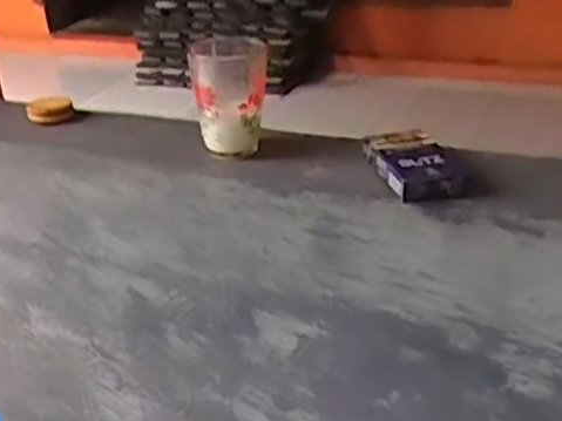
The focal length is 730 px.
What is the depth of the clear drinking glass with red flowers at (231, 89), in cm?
65.9
